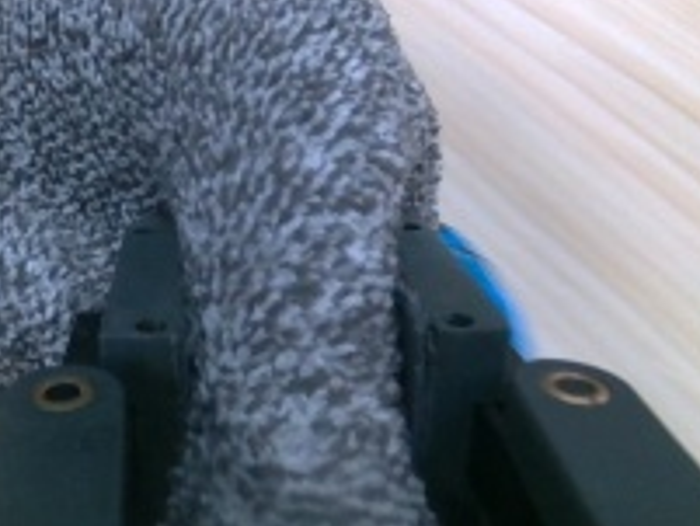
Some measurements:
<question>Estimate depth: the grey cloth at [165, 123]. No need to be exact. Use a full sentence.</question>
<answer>The z-distance from the camera to the grey cloth at [165, 123] is 87 mm.</answer>
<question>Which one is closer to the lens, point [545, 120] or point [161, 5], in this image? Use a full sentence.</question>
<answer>In the depth comparison of point [545, 120] and point [161, 5], the closer one is point [161, 5].</answer>
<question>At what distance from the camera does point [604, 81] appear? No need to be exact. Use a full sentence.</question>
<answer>The camera sees point [604, 81] at a depth of 213 mm.</answer>
